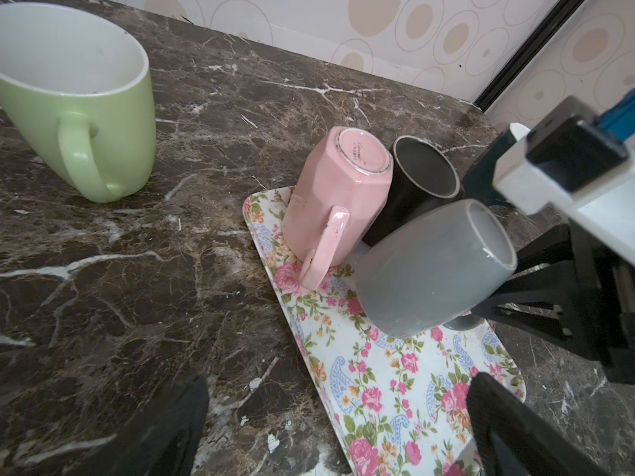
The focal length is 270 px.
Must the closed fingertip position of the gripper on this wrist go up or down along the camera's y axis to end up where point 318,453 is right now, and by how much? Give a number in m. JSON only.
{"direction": "down", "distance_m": 0.099}

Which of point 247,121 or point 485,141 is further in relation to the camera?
point 485,141

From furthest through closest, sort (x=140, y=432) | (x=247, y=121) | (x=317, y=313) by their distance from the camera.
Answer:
(x=247, y=121) > (x=317, y=313) > (x=140, y=432)

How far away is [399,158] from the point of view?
251 mm

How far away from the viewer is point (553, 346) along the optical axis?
33.7cm

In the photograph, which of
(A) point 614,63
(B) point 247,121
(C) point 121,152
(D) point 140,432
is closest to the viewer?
(D) point 140,432

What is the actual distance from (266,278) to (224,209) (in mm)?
80

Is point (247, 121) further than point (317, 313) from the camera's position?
Yes

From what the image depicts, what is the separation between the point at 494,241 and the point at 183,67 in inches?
15.96

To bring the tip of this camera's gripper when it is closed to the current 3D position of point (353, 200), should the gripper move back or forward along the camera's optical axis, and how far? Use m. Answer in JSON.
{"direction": "forward", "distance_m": 0.108}

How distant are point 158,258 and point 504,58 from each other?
853 millimetres

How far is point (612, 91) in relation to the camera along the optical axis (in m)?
0.499

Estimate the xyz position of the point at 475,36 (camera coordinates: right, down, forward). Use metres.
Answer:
(0.360, -0.428, 0.578)

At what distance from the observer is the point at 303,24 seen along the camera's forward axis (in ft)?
1.596

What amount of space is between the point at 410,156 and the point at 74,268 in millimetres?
294

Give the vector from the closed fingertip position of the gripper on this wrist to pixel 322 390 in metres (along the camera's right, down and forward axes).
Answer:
(-0.001, 0.063, 0.119)

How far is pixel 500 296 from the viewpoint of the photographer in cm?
18.2

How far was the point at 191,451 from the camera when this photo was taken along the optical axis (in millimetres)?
88

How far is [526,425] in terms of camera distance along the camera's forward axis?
64 mm

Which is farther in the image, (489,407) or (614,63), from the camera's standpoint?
(614,63)

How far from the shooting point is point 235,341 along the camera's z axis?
21.9cm

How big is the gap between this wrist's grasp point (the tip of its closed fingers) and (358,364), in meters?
0.156

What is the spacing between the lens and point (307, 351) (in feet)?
0.749

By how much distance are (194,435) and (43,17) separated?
0.827 feet

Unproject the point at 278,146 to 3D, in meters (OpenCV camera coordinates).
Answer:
(-0.048, -0.110, 0.346)

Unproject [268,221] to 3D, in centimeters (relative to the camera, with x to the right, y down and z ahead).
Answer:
(-5.0, -1.6, 28.2)

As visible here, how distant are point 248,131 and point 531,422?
0.354 metres
